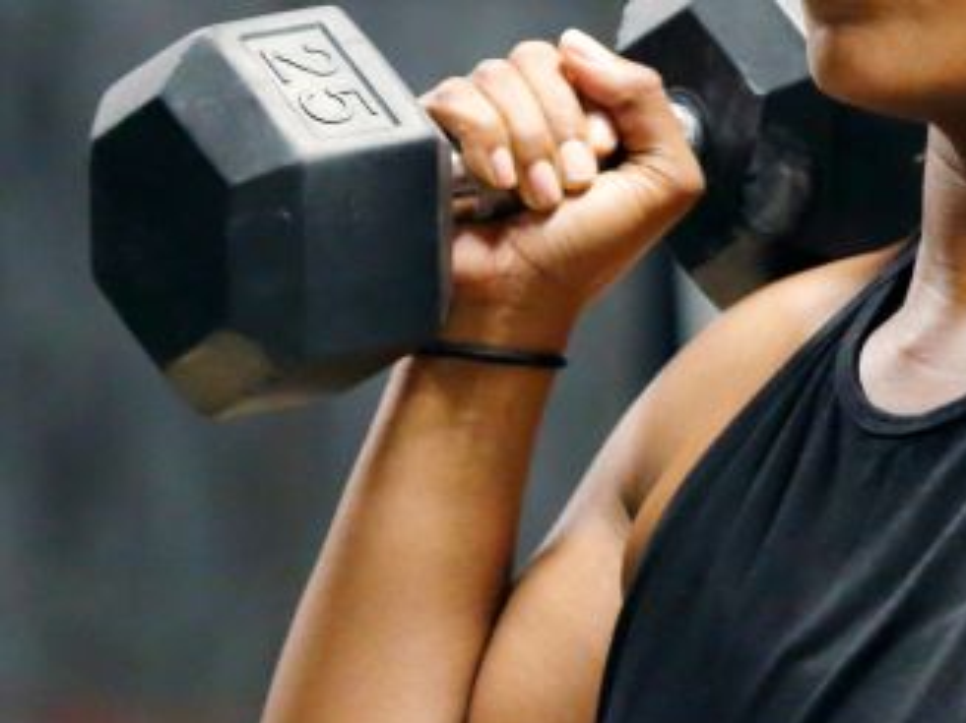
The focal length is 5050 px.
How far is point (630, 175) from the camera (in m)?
1.992
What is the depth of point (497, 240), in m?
1.982
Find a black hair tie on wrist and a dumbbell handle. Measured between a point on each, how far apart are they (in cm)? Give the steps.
Black hair tie on wrist: at (494, 355), depth ≈ 198.7 cm
Dumbbell handle: at (509, 202), depth ≈ 198.3 cm
Offset in the image plane ≈ 6.0 cm
Depth offset = 198.7 − 198.3 = 0.4 cm
Straight-line distance = √(offset in the image plane² + depth offset²) = √(6.0² + 0.4²) = 6.0 cm
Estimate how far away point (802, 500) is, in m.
1.850
